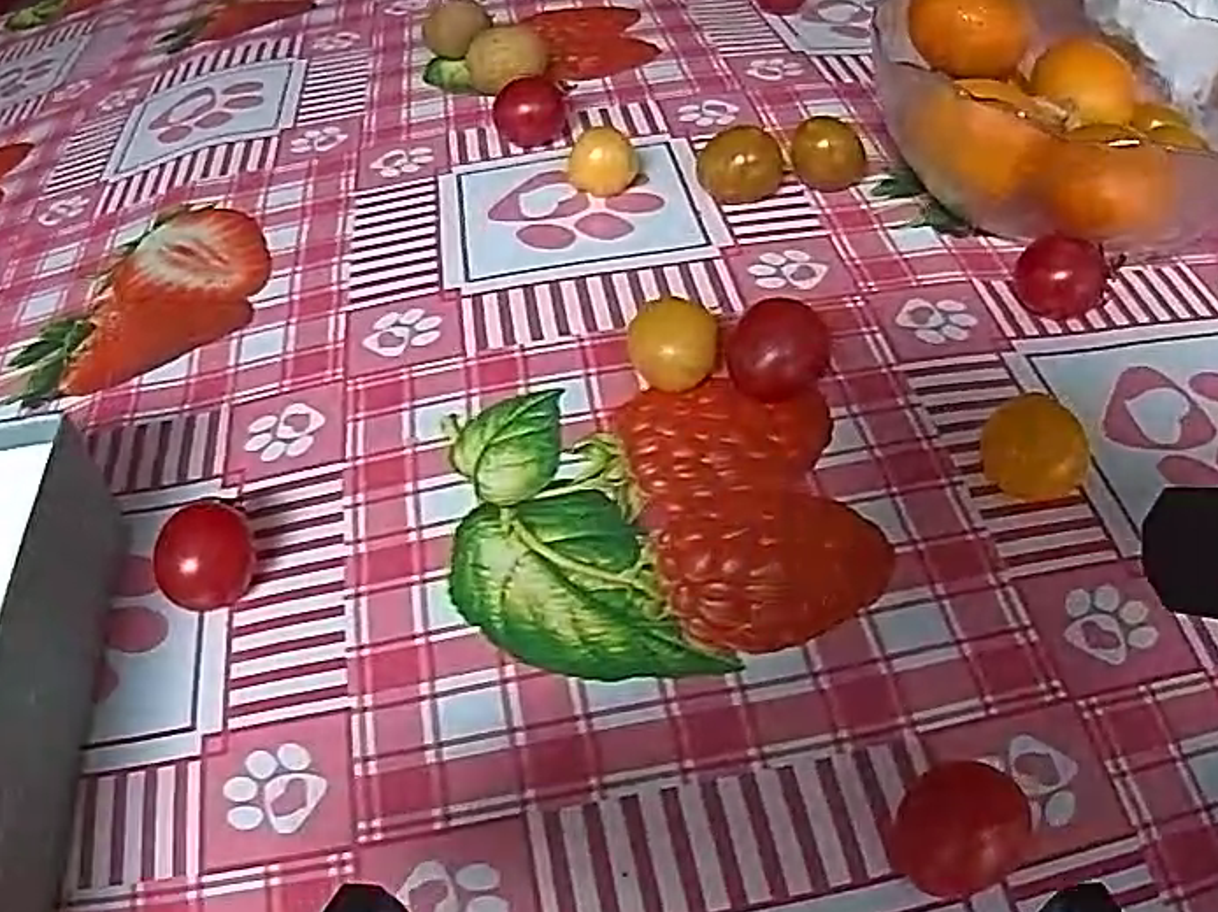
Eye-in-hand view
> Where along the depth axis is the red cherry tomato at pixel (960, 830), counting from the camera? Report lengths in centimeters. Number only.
15.5
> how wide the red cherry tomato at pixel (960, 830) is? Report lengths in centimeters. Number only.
2.0
